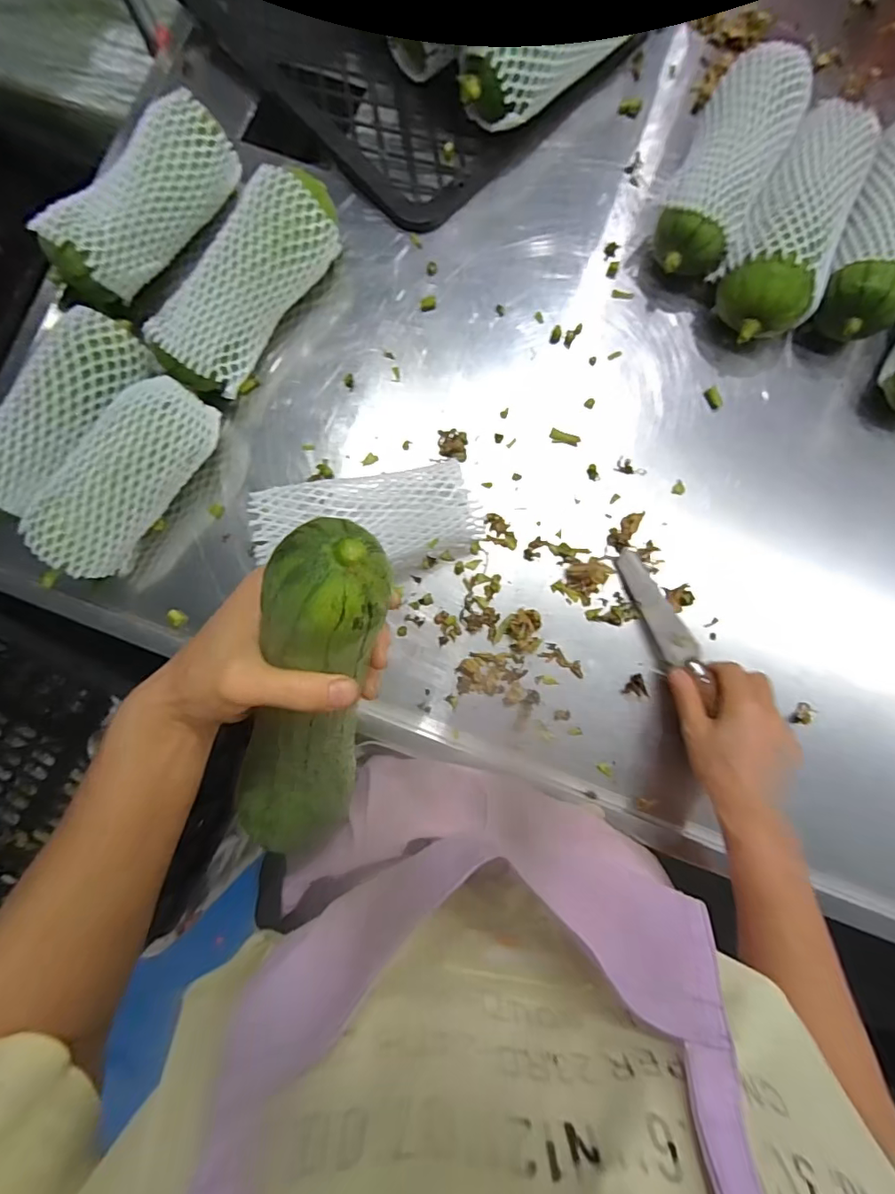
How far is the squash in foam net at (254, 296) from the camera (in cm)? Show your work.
Edge pixels: (319, 182), (178, 379)
True size ≈ 22.1 cm
Size in pixels = √((319 - 178)² + (379 - 182)²) = 242 px
Focal length ≈ 530 px
Depth = focal length · true size / size in pixels = 530 · 22.1 / 242 = 48.4 cm
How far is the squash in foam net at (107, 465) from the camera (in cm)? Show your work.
Edge pixels: (185, 388), (53, 570)
True size ≈ 19.9 cm
Size in pixels = √((185 - 53)² + (570 - 388)²) = 225 px
Depth = focal length · true size / size in pixels = 530 · 19.9 / 225 = 46.9 cm
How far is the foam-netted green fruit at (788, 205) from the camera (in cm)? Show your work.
Edge pixels: (838, 97), (747, 342)
True size ≈ 23.4 cm
Size in pixels = √((838 - 747)² + (342 - 97)²) = 261 px
Depth = focal length · true size / size in pixels = 530 · 23.4 / 261 = 47.5 cm
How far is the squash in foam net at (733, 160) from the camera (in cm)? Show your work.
Edge pixels: (792, 43), (663, 273)
True size ≈ 23.9 cm
Size in pixels = √((792 - 663)² + (273 - 43)²) = 264 px
Depth = focal length · true size / size in pixels = 530 · 23.9 / 264 = 48.0 cm
